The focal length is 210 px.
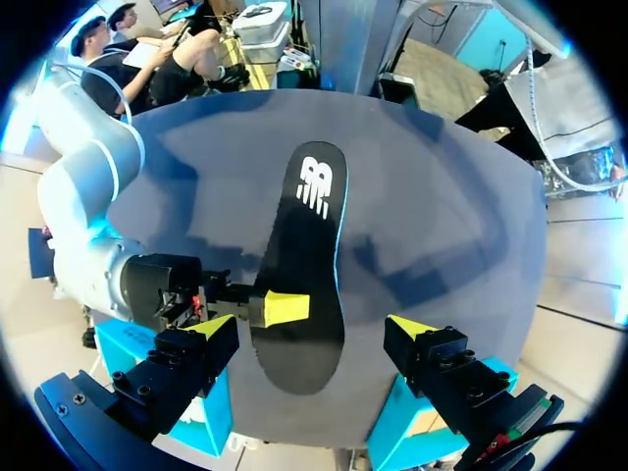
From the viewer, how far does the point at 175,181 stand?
410 millimetres

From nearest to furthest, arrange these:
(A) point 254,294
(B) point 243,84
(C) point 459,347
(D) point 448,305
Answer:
(C) point 459,347
(A) point 254,294
(D) point 448,305
(B) point 243,84

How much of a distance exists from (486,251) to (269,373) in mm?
536

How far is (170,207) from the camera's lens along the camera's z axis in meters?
0.409

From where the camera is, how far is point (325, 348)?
172 millimetres

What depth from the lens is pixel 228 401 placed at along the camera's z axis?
15.07 inches

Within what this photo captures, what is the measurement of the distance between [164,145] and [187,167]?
0.131 metres

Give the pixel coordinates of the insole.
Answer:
(299,266)

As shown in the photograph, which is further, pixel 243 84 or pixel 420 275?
pixel 243 84

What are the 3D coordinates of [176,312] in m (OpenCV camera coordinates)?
(-0.099, 0.053, 0.121)

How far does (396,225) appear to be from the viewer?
15.52 inches

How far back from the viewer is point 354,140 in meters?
0.398

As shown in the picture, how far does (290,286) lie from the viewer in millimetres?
174

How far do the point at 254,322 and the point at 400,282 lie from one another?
0.331 m

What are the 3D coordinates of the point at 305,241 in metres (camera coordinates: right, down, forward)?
(-0.005, 0.001, 0.176)

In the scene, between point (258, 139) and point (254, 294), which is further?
point (258, 139)

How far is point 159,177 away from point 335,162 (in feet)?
1.576

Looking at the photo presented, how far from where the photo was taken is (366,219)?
396 mm
